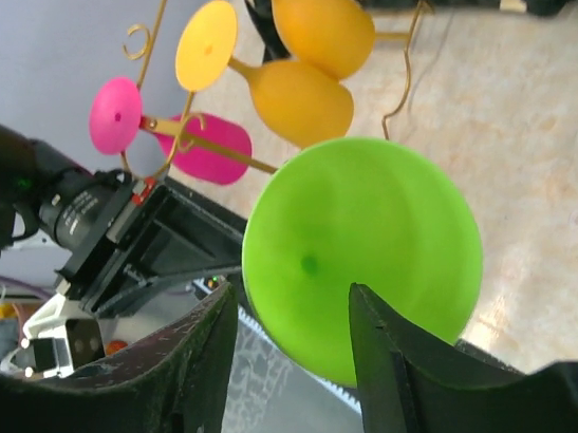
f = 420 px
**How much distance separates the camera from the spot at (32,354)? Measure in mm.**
Maybe 275 millimeters.

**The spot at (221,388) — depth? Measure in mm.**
Depth: 117 millimeters.

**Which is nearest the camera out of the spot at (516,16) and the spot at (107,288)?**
The spot at (107,288) is closer to the camera.

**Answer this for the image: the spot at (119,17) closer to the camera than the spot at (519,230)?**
No.

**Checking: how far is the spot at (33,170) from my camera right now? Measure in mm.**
281 millimeters, roughly.

